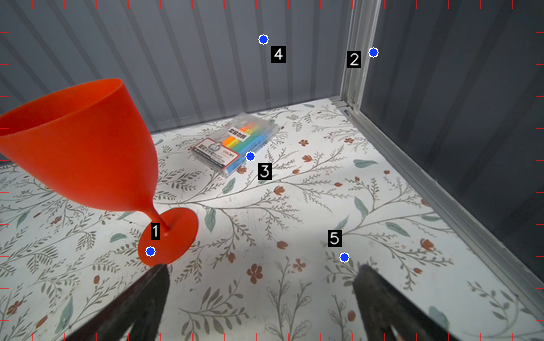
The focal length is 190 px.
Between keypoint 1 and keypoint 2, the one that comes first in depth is keypoint 1.
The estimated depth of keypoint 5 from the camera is 19.3 cm.
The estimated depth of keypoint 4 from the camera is 38.6 cm.
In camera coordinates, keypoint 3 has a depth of 32.4 cm.
